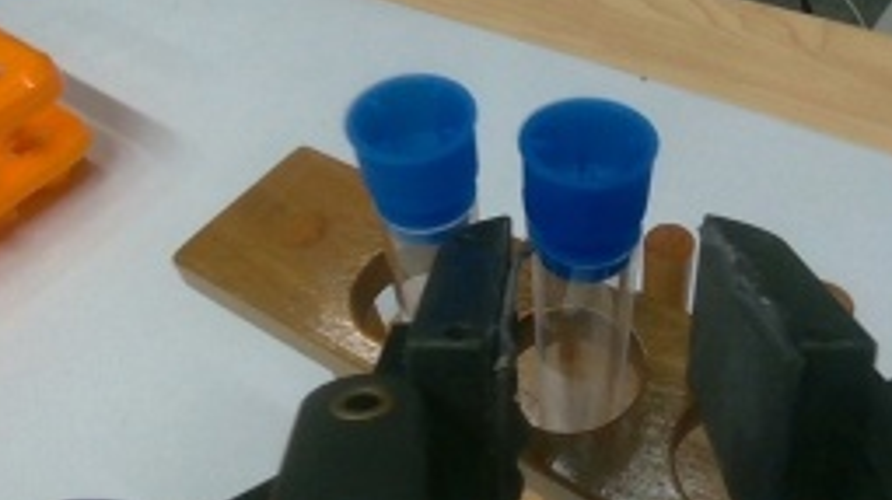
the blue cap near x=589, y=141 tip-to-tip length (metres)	0.02
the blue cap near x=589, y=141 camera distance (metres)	0.09
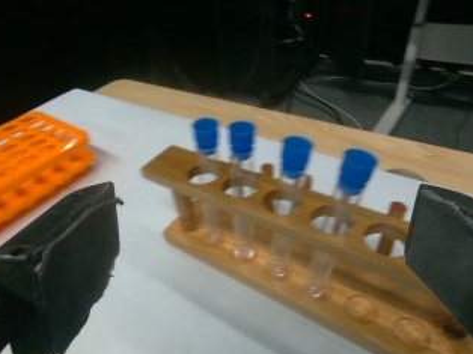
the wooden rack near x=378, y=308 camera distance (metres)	0.21
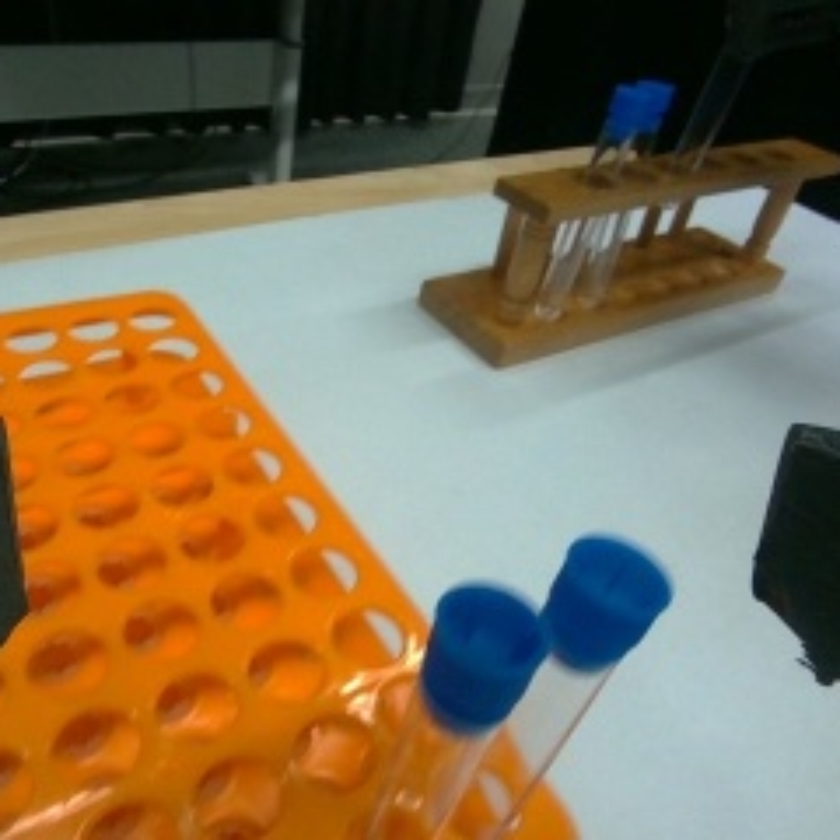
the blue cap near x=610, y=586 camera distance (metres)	0.12
